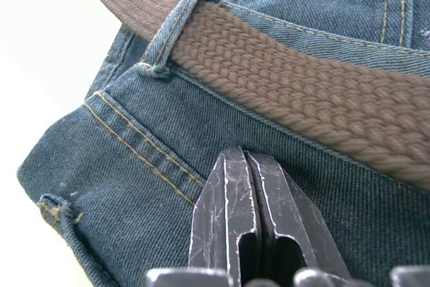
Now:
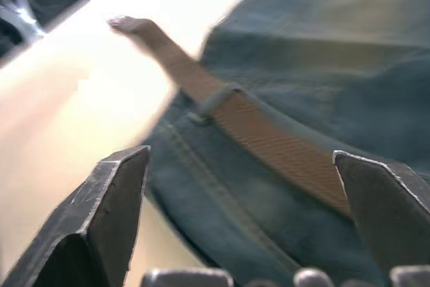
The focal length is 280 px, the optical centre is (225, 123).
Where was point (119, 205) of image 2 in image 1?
on the gripper
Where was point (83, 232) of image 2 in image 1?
on the gripper
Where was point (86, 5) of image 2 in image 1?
out of view
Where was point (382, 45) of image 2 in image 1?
out of view
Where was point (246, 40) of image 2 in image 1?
out of view
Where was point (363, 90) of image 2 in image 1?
out of view
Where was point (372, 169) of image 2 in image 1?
on the gripper
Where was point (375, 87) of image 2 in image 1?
out of view
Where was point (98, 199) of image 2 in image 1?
on the gripper
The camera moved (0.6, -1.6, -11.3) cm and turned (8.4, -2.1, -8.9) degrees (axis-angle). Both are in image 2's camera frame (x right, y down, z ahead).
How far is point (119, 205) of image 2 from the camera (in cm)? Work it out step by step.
In image 1: it moves with the camera, so can't triangulate
Depth by eye: about 7.3 cm
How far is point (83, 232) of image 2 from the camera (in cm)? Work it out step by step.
In image 1: it moves with the camera, so can't triangulate
Depth by eye: about 5.7 cm
